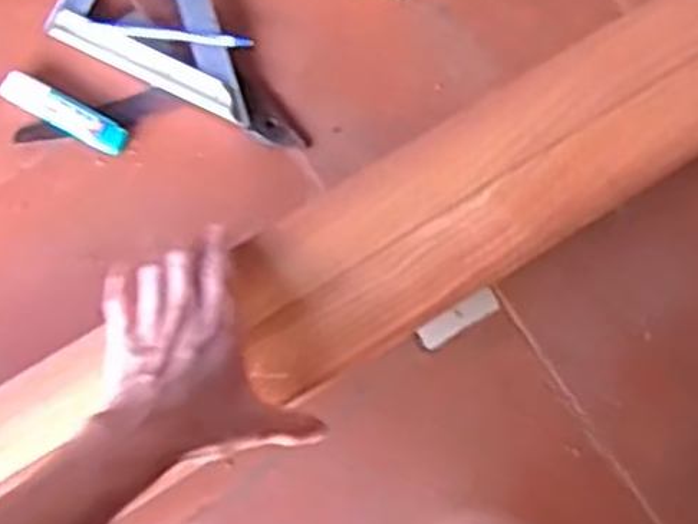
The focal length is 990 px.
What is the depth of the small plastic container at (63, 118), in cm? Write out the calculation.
Edges: (0, 82), (125, 148)
Physical size ≈ 11.3 cm
Size in pixels = √((125 − 0)² + (148 − 82)²) = 141 px
Distance = focal length × physical size / size in pixels = 990 × 11.3 / 141 = 79.3 cm
